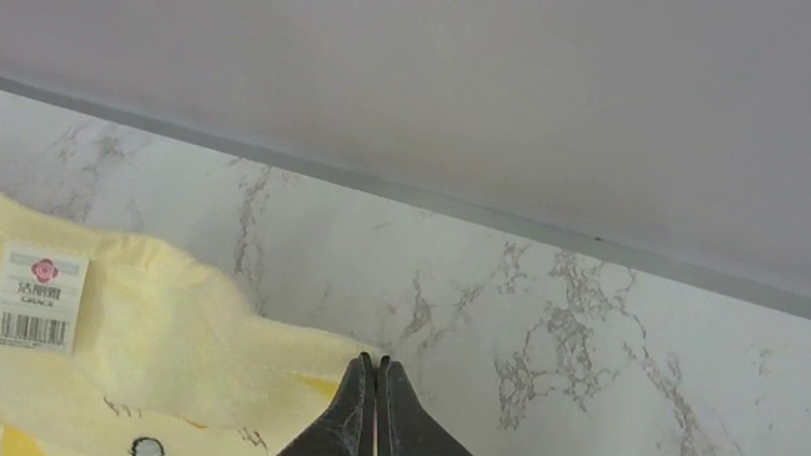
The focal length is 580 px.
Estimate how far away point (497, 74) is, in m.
0.331
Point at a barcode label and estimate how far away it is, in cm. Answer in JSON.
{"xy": [18, 326], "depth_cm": 22.4}
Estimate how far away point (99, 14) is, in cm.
44.0
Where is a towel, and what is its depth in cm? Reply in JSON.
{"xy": [129, 363], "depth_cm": 22.2}
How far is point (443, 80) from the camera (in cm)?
35.3
